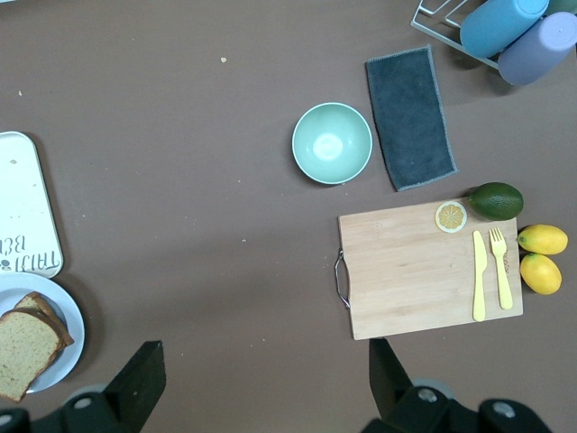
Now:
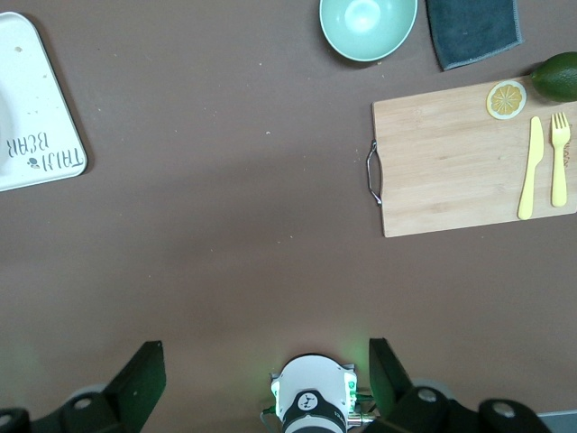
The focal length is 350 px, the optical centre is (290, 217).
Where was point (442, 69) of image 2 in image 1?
[396, 190]
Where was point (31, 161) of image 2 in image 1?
[3, 263]
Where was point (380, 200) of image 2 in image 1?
[348, 304]
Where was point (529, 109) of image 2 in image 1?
[470, 224]
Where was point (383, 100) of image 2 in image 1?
[348, 214]
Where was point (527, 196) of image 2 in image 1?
[479, 299]
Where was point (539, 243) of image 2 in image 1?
[495, 343]
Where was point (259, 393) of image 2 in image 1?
out of view
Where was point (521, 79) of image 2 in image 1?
[461, 200]
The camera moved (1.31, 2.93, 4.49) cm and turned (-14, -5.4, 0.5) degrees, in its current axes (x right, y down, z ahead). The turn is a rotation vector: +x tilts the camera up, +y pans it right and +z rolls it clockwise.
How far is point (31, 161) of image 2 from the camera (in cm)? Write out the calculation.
Same point in image 1: (3, 263)
Lens distortion: small
With the camera's turn undone = (3, 263) rotated by (14, 5.4, -0.5) degrees = (55, 179)
Parallax in x = 55 - 31 = 24 px
Pixels from centre = 55 - 290 = -235 px
Depth = (focal length * move right - pixels from centre * move ahead) / parallax = (350 * 1.31 - (-235) * 4.49) / 24 = (458.5 - (-1055.15)) / 24 = 1513.65 / 24 = 63.1 cm
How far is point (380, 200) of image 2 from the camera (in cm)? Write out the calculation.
Same point in image 1: (348, 304)
Lens distortion: small
With the camera's turn undone = (348, 304) rotated by (14, 5.4, -0.5) degrees = (381, 217)
Parallax in y = 217 - 200 = 17 px
Pixels from centre = 217 - 217 = 0 px
Depth = (focal length * move down - pixels from centre * move ahead) / parallax = (350 * 2.93 - 0 * 4.49) / 17 = (1025.5 - 0) / 17 = 1025.5 / 17 = 60.3 cm
